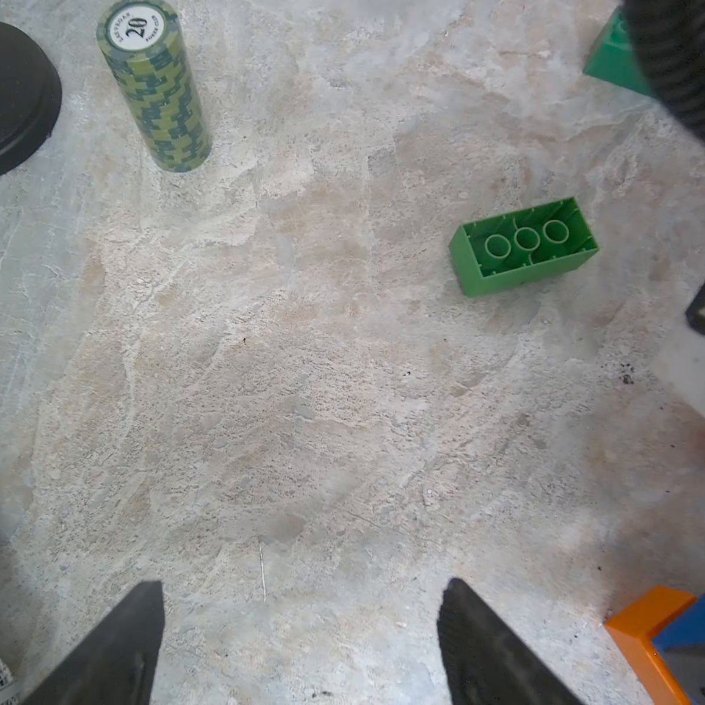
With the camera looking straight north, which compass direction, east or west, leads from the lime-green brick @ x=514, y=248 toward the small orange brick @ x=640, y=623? east
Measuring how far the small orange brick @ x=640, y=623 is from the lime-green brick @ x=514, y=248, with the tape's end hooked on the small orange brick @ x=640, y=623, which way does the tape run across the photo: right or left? left
